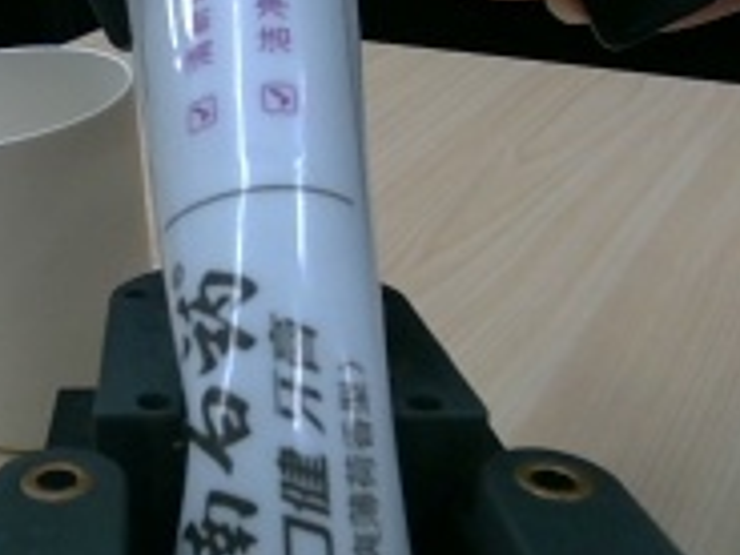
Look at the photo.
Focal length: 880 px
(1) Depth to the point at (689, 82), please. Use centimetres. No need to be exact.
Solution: It's 49 cm away.
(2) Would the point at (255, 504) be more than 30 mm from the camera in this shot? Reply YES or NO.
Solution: YES
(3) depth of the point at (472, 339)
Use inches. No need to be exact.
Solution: Close to 11 in.
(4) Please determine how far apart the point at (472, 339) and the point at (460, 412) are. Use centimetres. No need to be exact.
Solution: approx 22 cm
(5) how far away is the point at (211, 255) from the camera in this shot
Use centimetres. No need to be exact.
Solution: Its depth is about 7 cm.
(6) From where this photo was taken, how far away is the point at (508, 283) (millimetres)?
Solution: 320 mm from the camera.
